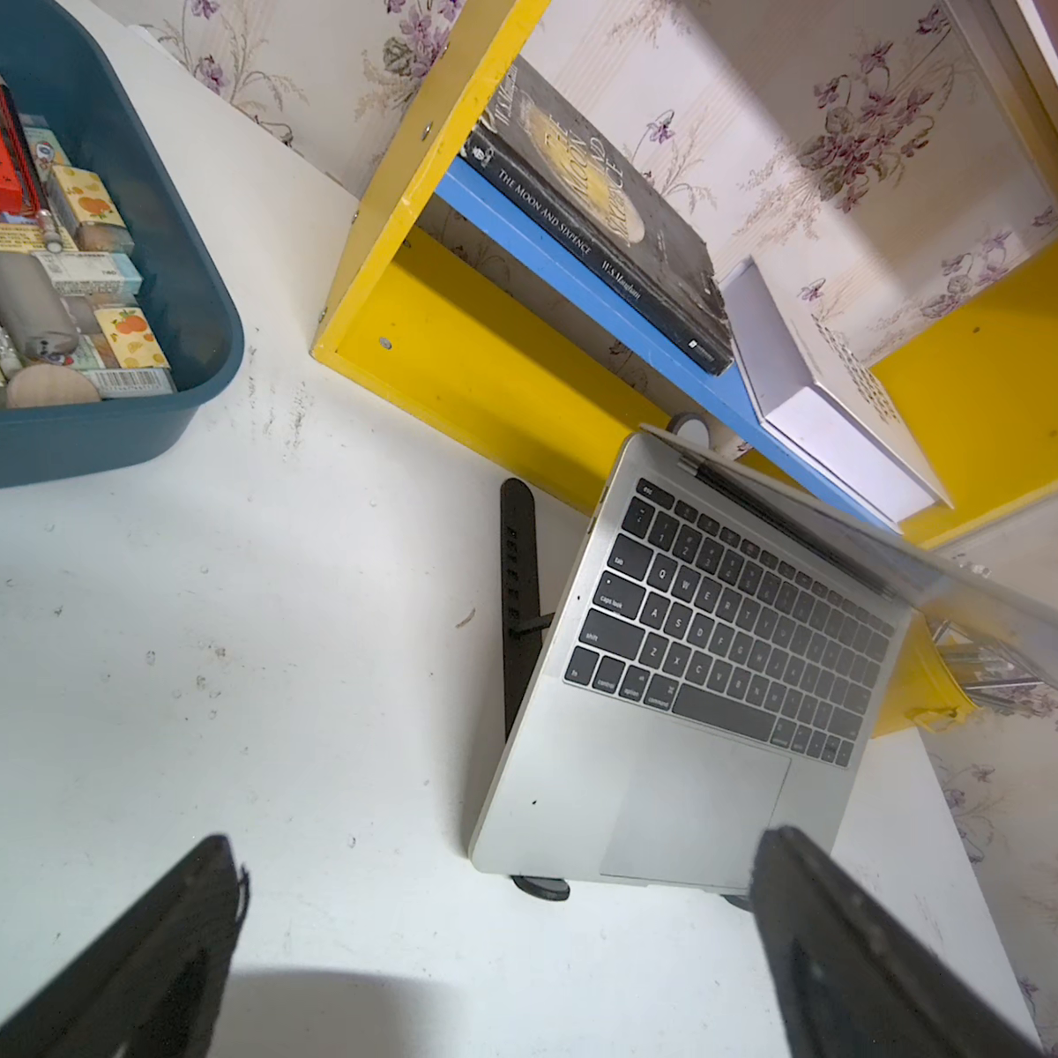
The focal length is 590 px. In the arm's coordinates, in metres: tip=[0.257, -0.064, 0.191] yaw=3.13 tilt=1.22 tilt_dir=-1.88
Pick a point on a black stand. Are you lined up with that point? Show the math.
Black stand: pixel (518, 538)
Where the gripper would land, going straight down: (177, 938)
Offset right in the picture ≈ 0.154 m
Offset up in the picture ≈ 0.228 m
Picture right, in the arm's axes = (cos(yaw), sin(yaw)) = (cos(3.13), sin(3.13)) = (-1.000, 0.012)
Picture up, in the arm's axes = (-sin(yaw), cos(yaw)) = (-0.012, -1.000)
Move = offset right × picture right + offset up × picture up = 0.154 × (-1.000, 0.012) + 0.228 × (-0.012, -1.000) = (-0.157, -0.226) m
New position = tip + move = (0.257, -0.064) + (-0.157, -0.226) = (0.100, -0.290) m
Distance to move = √((-0.157)² + (-0.226)²) = 0.275 m
Lined up (within 0.02 m)? 0.275 ≥ 0.02, so no
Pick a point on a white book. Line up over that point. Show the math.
White book: pixel (824, 406)
Where the gripper would land, going straight down: (177, 938)
Offset right in the picture ≈ 0.292 m
Offset up in the picture ≈ 0.299 m
Picture right, in the arm's axes = (cos(yaw), sin(yaw)) = (cos(3.13), sin(3.13)) = (-1.000, 0.012)
Picture up, in the arm's axes = (-sin(yaw), cos(yaw)) = (-0.012, -1.000)
Move = offset right × picture right + offset up × picture up = 0.292 × (-1.000, 0.012) + 0.299 × (-0.012, -1.000) = (-0.296, -0.295) m
New position = tip + move = (0.257, -0.064) + (-0.296, -0.295) = (-0.039, -0.359) m
Distance to move = √((-0.296)² + (-0.295)²) = 0.418 m
Lined up to begin with (within 0.02 m)? 0.418 ≥ 0.02, so no
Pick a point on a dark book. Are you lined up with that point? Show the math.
Dark book: pixel (536, 148)
Where the gripper would land, going straight down: (177, 938)
Offset right in the picture ≈ 0.042 m
Offset up in the picture ≈ 0.353 m
Picture right, in the arm's axes = (cos(yaw), sin(yaw)) = (cos(3.13), sin(3.13)) = (-1.000, 0.012)
Picture up, in the arm's axes = (-sin(yaw), cos(yaw)) = (-0.012, -1.000)
Move = offset right × picture right + offset up × picture up = 0.042 × (-1.000, 0.012) + 0.353 × (-0.012, -1.000) = (-0.046, -0.352) m
New position = tip + move = (0.257, -0.064) + (-0.046, -0.352) = (0.211, -0.416) m
Distance to move = √((-0.046)² + (-0.352)²) = 0.355 m
Lined up (within 0.02 m)? 0.355 ≥ 0.02, so no
